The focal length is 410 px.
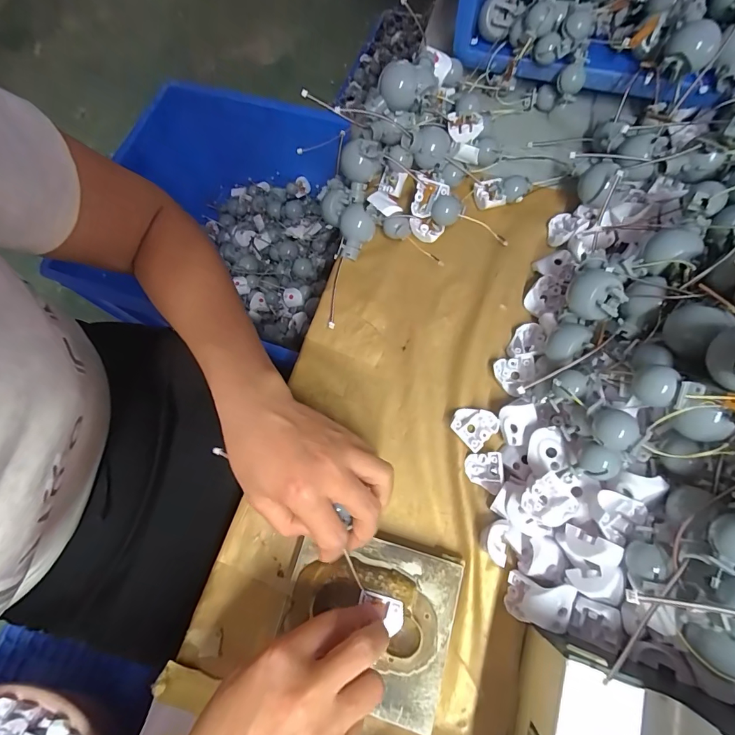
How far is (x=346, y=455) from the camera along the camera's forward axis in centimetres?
26.4

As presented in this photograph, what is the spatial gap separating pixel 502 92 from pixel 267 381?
0.411 m

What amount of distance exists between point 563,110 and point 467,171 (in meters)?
0.144

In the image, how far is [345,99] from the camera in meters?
1.231

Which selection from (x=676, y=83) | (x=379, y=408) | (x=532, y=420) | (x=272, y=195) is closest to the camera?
(x=532, y=420)

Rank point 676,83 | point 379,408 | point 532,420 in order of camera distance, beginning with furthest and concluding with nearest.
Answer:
point 676,83 → point 379,408 → point 532,420

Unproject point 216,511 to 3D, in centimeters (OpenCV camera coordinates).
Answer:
(-15.2, 14.5, 41.4)

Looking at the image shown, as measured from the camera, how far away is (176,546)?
0.407 m

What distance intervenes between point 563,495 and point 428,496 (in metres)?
0.099

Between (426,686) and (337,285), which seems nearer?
(426,686)

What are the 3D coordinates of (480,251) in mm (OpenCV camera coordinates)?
(108, -111, 394)

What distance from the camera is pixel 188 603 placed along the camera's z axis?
41.0 centimetres

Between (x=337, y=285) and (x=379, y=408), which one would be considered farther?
(x=337, y=285)

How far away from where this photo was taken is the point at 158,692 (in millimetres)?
291

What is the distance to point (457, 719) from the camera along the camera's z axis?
0.925 feet

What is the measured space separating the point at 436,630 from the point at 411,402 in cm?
16.5

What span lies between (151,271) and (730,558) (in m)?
0.404

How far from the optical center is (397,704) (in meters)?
0.267

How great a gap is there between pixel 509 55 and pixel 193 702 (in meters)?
0.632

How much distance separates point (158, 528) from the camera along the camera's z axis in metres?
0.405

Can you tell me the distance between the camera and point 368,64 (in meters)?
1.257

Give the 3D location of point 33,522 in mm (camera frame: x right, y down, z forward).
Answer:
(-191, 88, 235)

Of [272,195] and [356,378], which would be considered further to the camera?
[272,195]
